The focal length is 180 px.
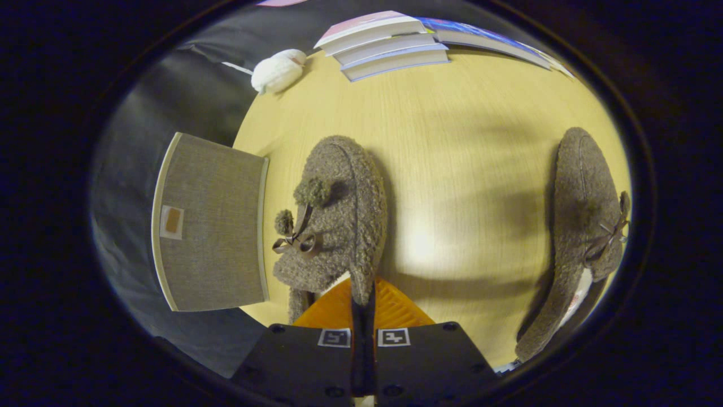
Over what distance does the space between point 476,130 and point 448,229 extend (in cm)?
11.5

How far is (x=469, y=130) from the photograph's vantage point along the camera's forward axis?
0.481 ft

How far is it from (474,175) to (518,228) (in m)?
0.068

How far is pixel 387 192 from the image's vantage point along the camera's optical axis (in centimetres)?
17.5

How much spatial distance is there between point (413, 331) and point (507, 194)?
143 mm

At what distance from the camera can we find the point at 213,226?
0.177 meters

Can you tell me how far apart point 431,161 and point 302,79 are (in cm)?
38.7

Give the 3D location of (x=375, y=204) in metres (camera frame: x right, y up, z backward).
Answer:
(0.006, 0.005, -0.122)

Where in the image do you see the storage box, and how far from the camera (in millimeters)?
[212, 223], 176 millimeters

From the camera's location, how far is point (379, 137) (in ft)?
0.616

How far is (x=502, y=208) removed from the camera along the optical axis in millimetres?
128

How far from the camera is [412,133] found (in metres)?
0.172

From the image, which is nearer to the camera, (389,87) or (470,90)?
(470,90)

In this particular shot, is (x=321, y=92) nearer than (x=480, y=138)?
No

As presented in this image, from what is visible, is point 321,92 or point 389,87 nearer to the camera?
point 389,87

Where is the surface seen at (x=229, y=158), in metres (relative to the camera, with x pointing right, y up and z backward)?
(-0.193, 0.084, -0.198)

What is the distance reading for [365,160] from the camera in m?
0.130

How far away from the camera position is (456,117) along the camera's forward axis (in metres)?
0.153
